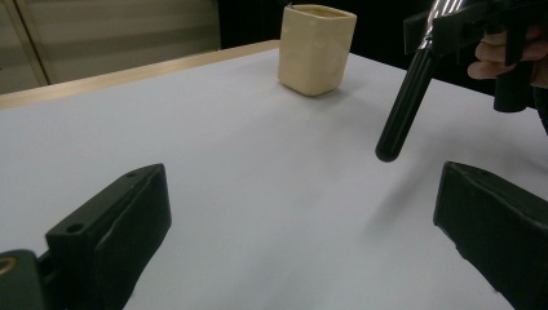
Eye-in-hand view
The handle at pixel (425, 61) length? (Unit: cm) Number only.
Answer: 7.9
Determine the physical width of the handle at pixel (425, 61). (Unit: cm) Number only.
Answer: 1.5
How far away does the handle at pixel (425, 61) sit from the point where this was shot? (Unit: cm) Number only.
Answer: 18.9
